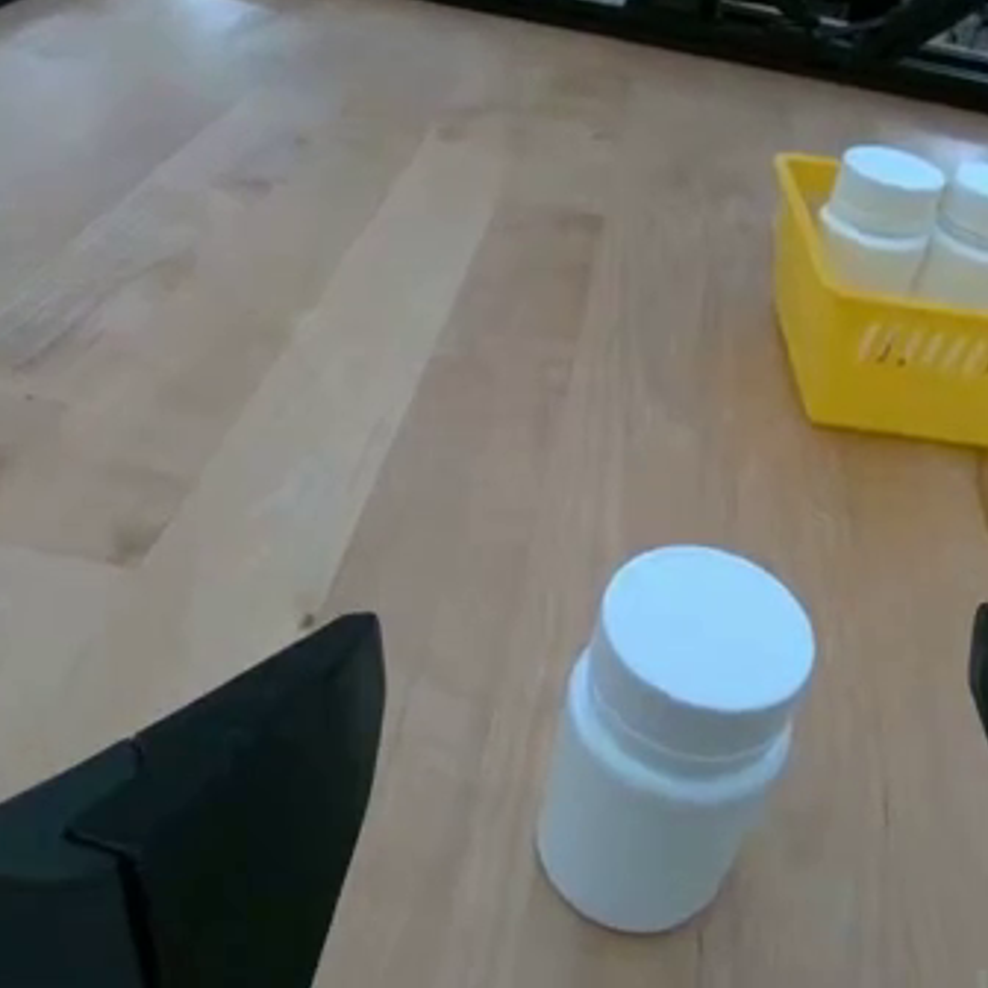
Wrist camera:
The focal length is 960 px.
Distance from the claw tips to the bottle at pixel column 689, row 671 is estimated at 0.04 m.
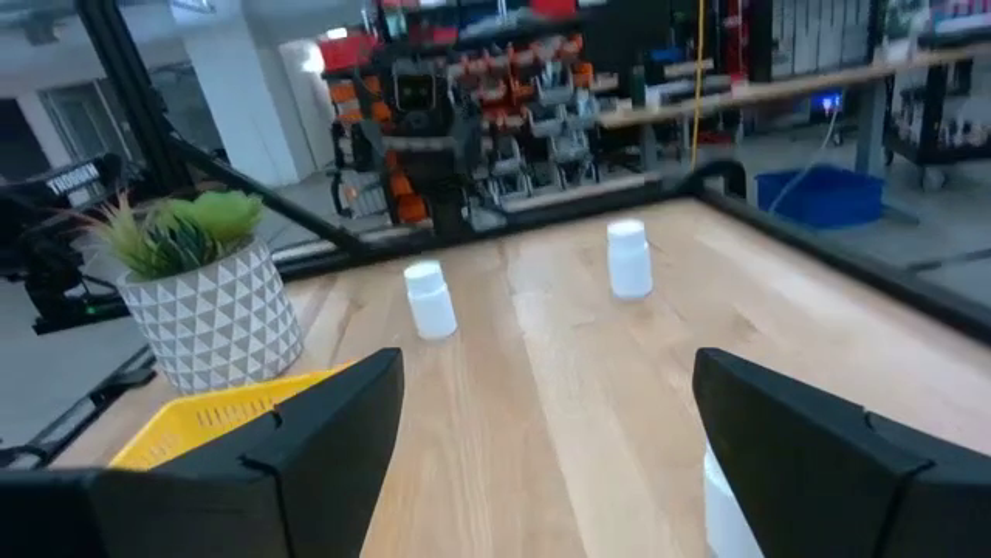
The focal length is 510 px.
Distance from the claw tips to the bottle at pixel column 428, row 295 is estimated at 0.37 m.
